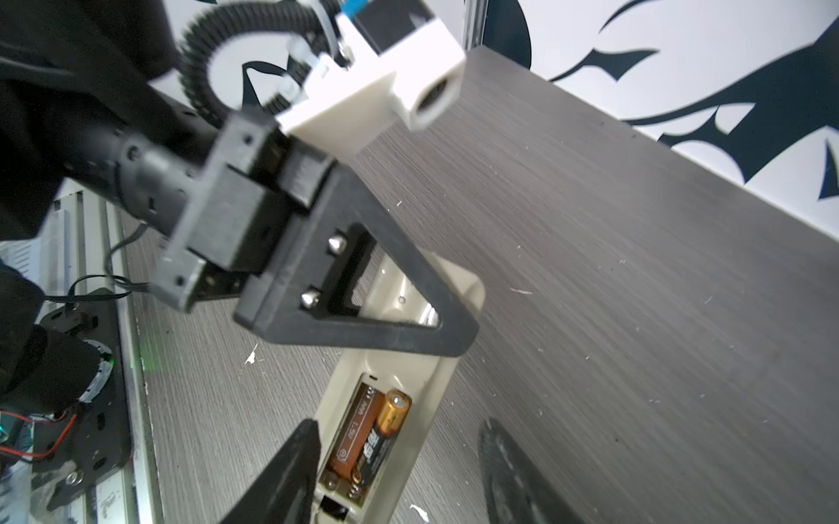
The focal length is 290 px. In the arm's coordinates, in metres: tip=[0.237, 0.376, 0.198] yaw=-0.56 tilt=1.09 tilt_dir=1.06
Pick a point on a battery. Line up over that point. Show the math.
Battery: pixel (397, 402)
Where the gripper would land: (403, 445)
Error right in the picture ≈ -0.002 m
Error up in the picture ≈ 0.013 m
Picture right, in the arm's axes = (cos(yaw), sin(yaw)) = (cos(-0.56), sin(-0.56)) = (0.847, -0.531)
Picture up, in the arm's axes = (-sin(yaw), cos(yaw)) = (0.531, 0.847)
Move = error right × picture right + error up × picture up = -0.002 × (0.847, -0.531) + 0.013 × (0.531, 0.847) = (0.005, 0.012) m
Target = tip + move = (0.237, 0.376) + (0.005, 0.012) = (0.242, 0.388) m
Distance to move = √(0.005² + 0.012²) = 0.013 m
Lined up before the move (within 0.02 m)? 0.013 < 0.02, so yes
